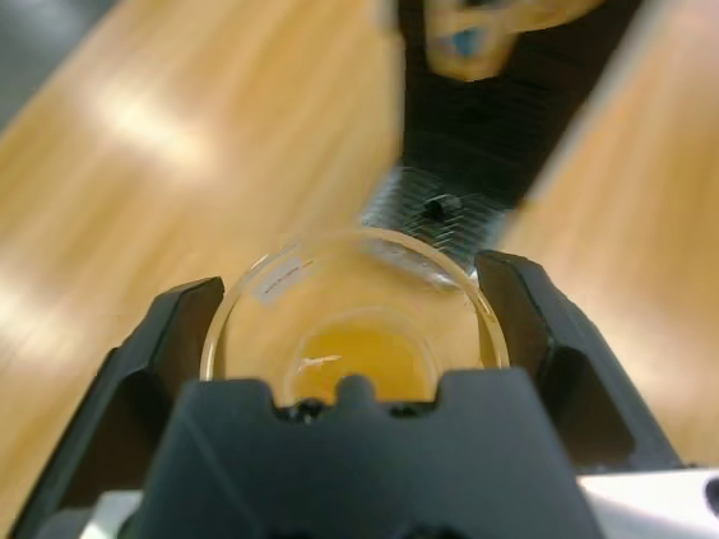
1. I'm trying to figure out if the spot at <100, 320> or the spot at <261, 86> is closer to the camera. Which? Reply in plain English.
The spot at <100, 320>.
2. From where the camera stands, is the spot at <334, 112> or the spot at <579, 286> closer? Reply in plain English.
Pretty sure it's the spot at <579, 286>.
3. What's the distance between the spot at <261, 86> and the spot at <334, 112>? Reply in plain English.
The distance is about 6.8 centimetres.
